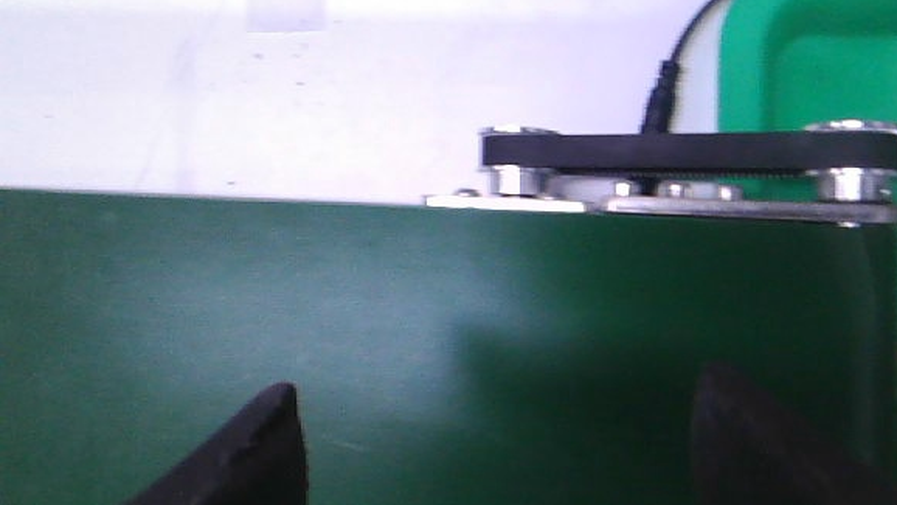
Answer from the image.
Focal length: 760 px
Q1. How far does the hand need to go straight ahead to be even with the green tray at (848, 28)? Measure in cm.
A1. The along-axis distance from the fingertips to the green tray at (848, 28) works out to 17.4 cm.

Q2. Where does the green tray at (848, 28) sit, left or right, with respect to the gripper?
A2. In this image, the green tray at (848, 28) sits on the gripper's right.

